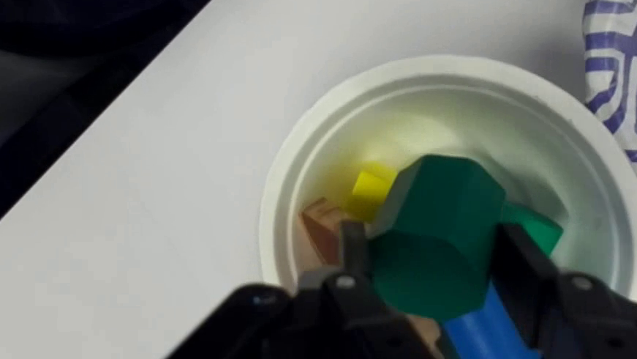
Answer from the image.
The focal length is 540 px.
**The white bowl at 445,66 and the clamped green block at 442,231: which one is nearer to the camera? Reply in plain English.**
The nearer to the camera, of the white bowl at 445,66 and the clamped green block at 442,231, is the clamped green block.

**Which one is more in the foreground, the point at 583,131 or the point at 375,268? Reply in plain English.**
When the point at 583,131 and the point at 375,268 are compared by distance to the camera, the closer is the point at 375,268.

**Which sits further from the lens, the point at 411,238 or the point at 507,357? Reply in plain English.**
Between the point at 507,357 and the point at 411,238, the greater distance from the camera belongs to the point at 507,357.

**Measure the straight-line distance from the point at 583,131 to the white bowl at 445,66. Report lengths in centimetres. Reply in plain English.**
The direct distance between the point at 583,131 and the white bowl at 445,66 works out to 5.7 centimeters.

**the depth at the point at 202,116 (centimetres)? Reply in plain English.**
The estimated depth of the point at 202,116 from the camera is 31.6 centimeters.

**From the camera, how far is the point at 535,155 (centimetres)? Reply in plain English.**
From where the picture was taken, the point at 535,155 is about 22.5 centimeters away.

